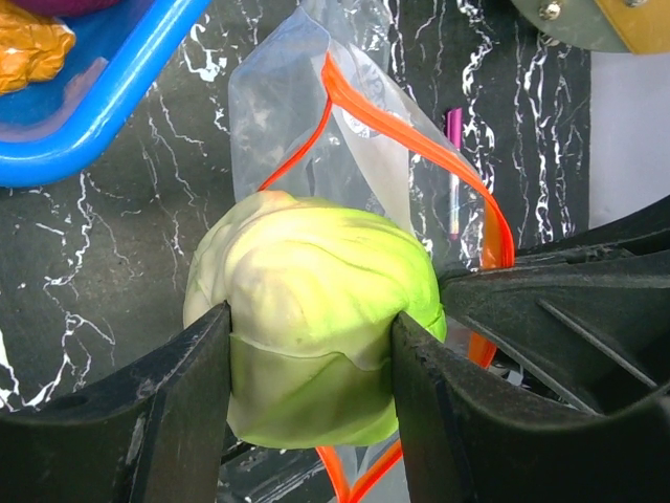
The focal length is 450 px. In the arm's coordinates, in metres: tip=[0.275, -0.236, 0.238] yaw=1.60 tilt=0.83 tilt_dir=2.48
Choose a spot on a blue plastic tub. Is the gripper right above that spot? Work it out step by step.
Blue plastic tub: pixel (17, 140)
Spot straight below the gripper: (312, 313)
Error right in the image ≈ -0.072 m
Error up in the image ≈ 0.055 m
Image right, in the arm's axes = (cos(yaw), sin(yaw)) = (cos(1.60), sin(1.60)) = (-0.029, 1.000)
Image up, in the arm's axes = (-sin(yaw), cos(yaw)) = (-1.000, -0.029)
Move = error right × image right + error up × image up = -0.072 × (-0.029, 1.000) + 0.055 × (-1.000, -0.029) = (-0.053, -0.074) m
Goal = tip + move = (0.275, -0.236) + (-0.053, -0.074) = (0.222, -0.310) m
Length of the move = √((-0.053)² + (-0.074)²) = 0.091 m
Lined up (within 0.02 m)? 0.091 ≥ 0.02, so no
